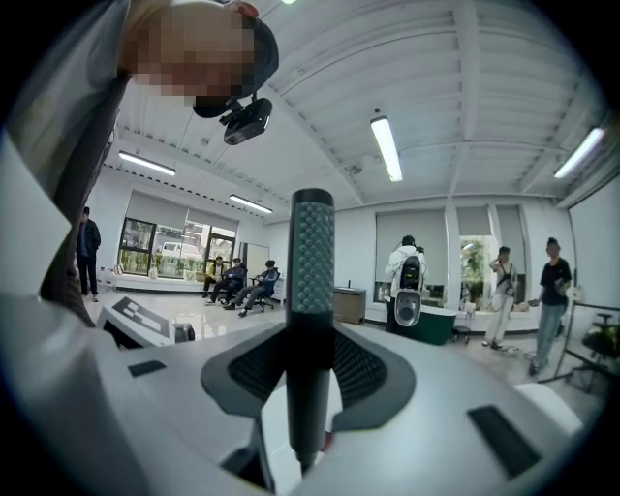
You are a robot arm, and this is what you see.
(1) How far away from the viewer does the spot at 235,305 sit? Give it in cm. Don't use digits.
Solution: Three hundred four centimetres
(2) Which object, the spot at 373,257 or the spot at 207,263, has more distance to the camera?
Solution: The spot at 207,263
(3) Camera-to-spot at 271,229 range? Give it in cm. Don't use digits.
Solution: Four hundred ninety-six centimetres
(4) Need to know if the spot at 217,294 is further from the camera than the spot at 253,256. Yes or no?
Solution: No
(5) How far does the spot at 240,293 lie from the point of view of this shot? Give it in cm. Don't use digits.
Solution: Three hundred one centimetres
